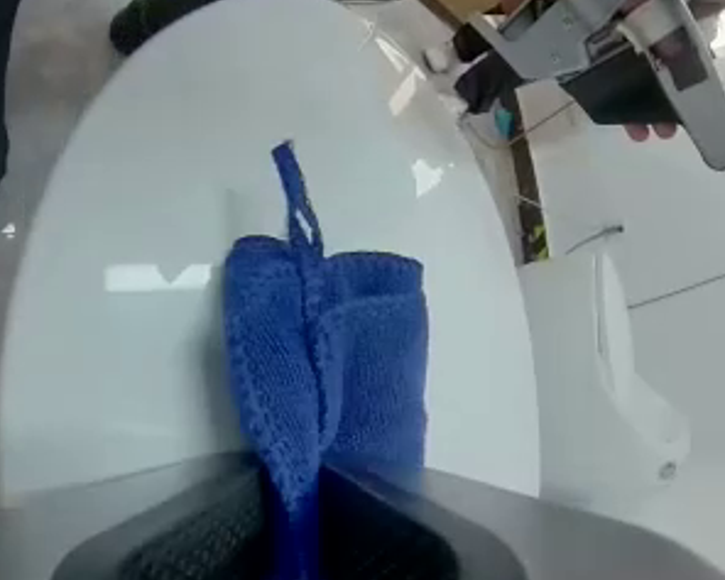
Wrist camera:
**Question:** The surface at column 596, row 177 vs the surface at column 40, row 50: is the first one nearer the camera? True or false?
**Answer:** false

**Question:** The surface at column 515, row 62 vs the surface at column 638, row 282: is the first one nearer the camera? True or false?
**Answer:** true

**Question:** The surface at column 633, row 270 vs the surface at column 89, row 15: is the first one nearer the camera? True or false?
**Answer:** false

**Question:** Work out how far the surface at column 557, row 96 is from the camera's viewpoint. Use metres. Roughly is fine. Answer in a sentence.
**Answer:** Looking through the camera, the surface at column 557, row 96 is about 1.6 metres away.

